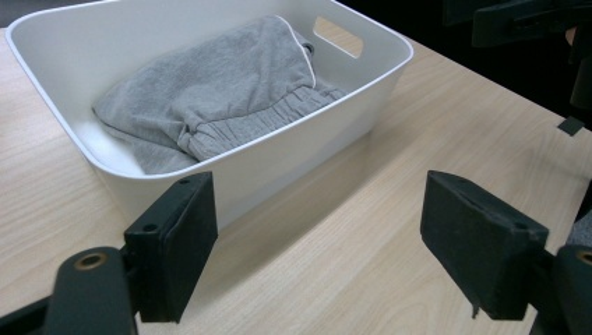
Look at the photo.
Would you say the spot at pixel (14, 194) is behind the spot at pixel (432, 59), depth-wise, from the camera's view? (Y/N)
N

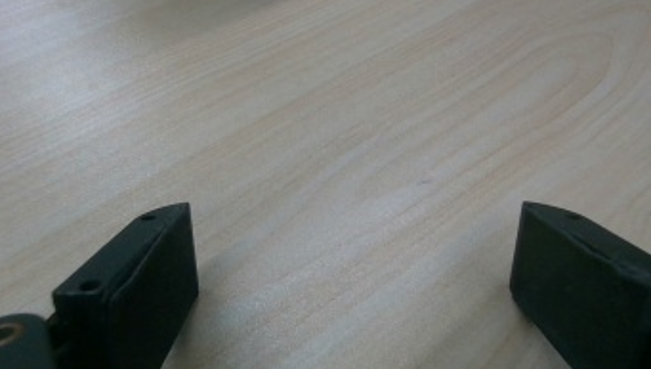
Would you say the spot at pixel (451, 16) is behind the spot at pixel (165, 165), depth-wise, from the camera's view? (Y/N)
Y

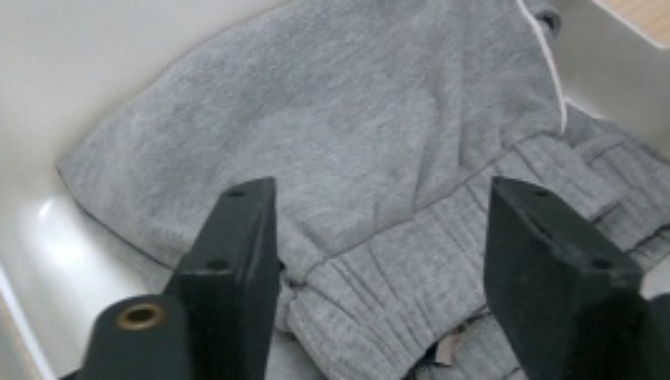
Would you say the spot at pixel (401, 46) is behind the spot at pixel (419, 371), depth-wise, from the camera's view? (Y/N)
Y

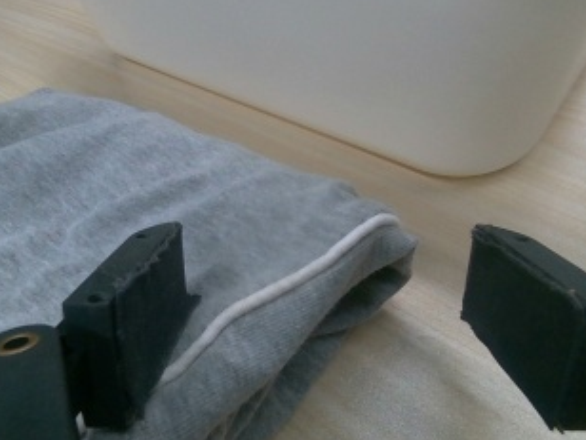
Would you say the spot at pixel (248, 44) is behind the spot at pixel (158, 20), depth-wise, from the camera's view? (Y/N)
N

